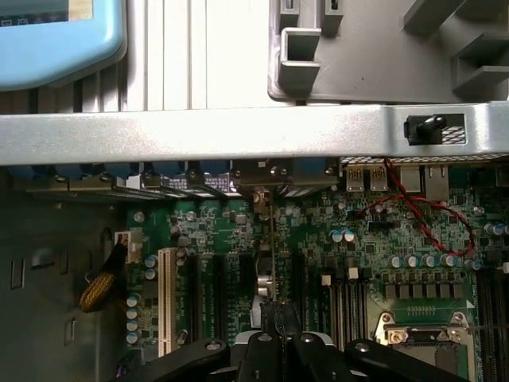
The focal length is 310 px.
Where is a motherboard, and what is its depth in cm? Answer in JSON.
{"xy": [363, 274], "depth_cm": 22.9}
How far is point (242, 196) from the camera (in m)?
0.25
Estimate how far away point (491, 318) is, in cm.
23.9
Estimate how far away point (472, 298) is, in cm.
24.1
